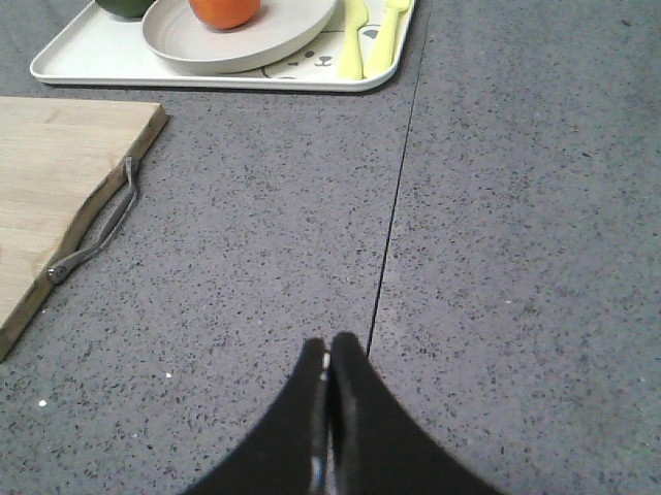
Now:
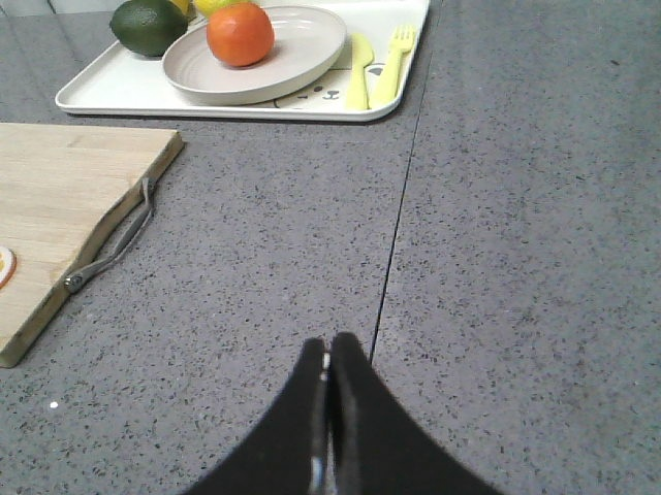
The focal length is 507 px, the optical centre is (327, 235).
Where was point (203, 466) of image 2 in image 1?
[197, 468]
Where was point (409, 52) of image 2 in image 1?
[406, 11]
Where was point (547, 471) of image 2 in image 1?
[548, 473]
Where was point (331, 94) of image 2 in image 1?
[322, 60]
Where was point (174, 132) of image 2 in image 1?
[156, 105]
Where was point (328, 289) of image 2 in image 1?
[323, 278]
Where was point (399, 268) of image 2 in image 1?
[396, 256]
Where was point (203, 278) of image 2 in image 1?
[193, 267]
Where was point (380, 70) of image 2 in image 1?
[375, 32]
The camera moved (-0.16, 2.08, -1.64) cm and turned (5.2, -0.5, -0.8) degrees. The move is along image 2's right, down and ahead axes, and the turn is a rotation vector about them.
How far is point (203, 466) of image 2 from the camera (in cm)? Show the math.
Same point in image 1: (197, 468)
Lens distortion: small
Corrected for the turn = (197, 468) rotated by (-5.2, 0.5, 0.8) degrees = (192, 524)
Parallax in y = 524 − 466 = 58 px
Pixels from centre = 524 − 235 = 289 px
Depth = (focal length × move down − pixels from centre × move ahead) ÷ parallax = (507 × 2.08 − 289 × (-1.64)) ÷ 58 = (1054.56 − (-473.96)) ÷ 58 = 1528.52 ÷ 58 = 26.4 cm
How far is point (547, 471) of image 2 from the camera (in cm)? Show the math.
Same point in image 1: (548, 473)
Lens distortion: small
Corrected for the turn = (548, 473) rotated by (-5.2, 0.5, 0.8) degrees = (561, 536)
Parallax in y = 536 − 471 = 65 px
Pixels from centre = 536 − 235 = 301 px
Depth = (focal length × move down − pixels from centre × move ahead) ÷ parallax = (507 × 2.08 − 301 × (-1.64)) ÷ 65 = (1054.56 − (-493.64)) ÷ 65 = 1548.2 ÷ 65 = 23.8 cm
